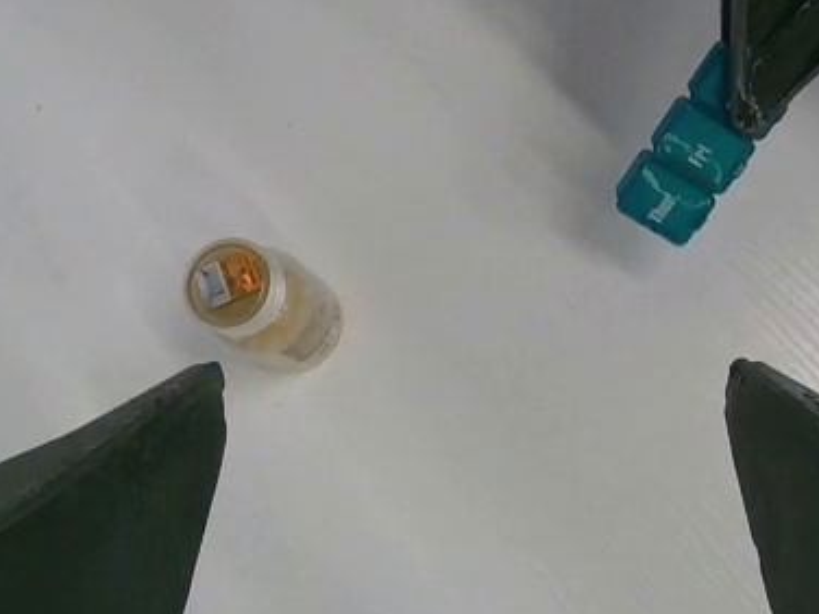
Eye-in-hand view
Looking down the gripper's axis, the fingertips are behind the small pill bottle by 136 millimeters.
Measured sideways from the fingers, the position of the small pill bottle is 93 millimeters to the left.
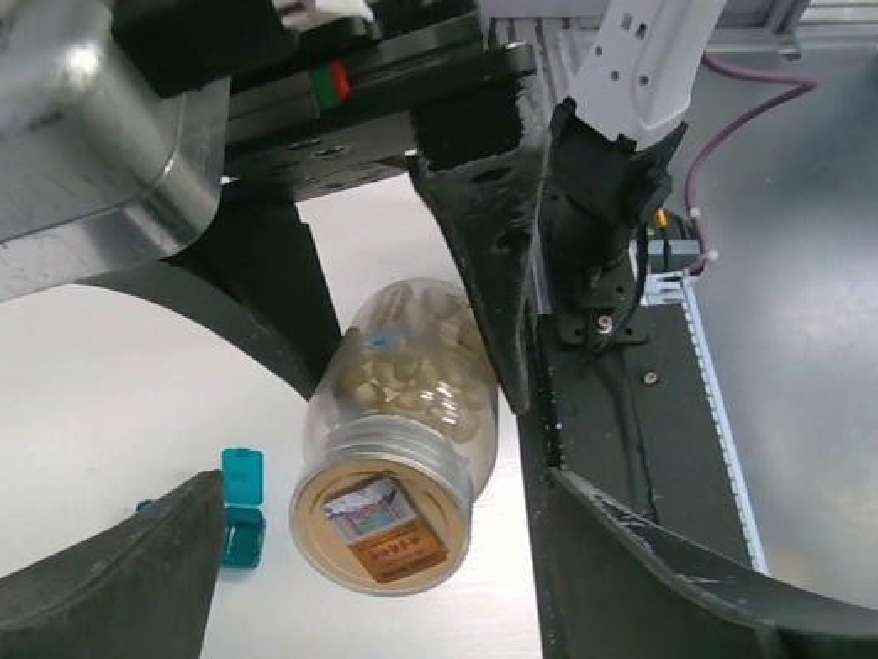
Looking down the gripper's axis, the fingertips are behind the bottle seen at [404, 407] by 19 millimeters.
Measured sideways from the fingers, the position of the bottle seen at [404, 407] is 5 millimeters to the right.
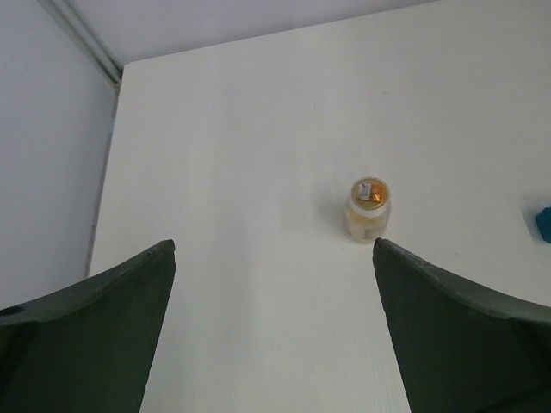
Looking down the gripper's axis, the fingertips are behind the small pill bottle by 137 millimeters.
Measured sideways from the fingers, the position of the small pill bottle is 92 millimeters to the right.
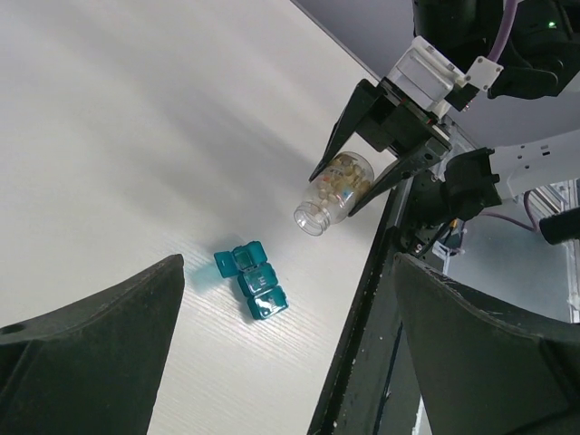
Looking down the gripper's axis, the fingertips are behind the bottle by 176 millimeters.
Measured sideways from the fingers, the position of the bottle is 55 millimeters to the right.
